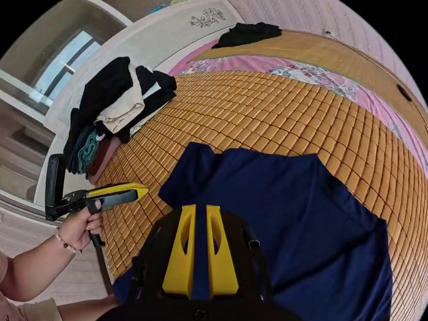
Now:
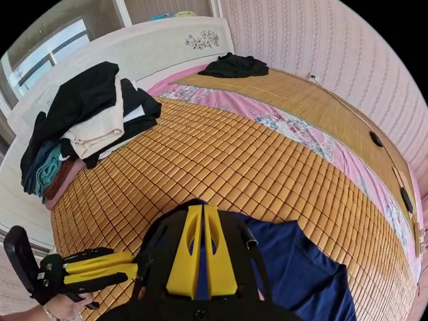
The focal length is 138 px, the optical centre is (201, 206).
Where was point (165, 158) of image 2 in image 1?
[186, 120]
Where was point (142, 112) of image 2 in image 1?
[159, 87]
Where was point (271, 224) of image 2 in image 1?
[285, 157]
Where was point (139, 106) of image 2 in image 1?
[155, 83]
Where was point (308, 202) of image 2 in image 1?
[328, 136]
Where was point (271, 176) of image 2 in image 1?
[283, 115]
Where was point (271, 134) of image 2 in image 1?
[283, 80]
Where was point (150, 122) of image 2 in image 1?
[168, 94]
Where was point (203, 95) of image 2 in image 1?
[217, 64]
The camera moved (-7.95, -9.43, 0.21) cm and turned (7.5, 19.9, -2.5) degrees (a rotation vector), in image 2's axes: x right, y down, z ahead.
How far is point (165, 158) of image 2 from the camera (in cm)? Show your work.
Match in image 1: (186, 120)
Lens distortion: too large to triangulate
Depth: about 39.2 cm
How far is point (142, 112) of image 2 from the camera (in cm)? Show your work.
Match in image 1: (159, 87)
Lens distortion: too large to triangulate
Depth: about 36.7 cm
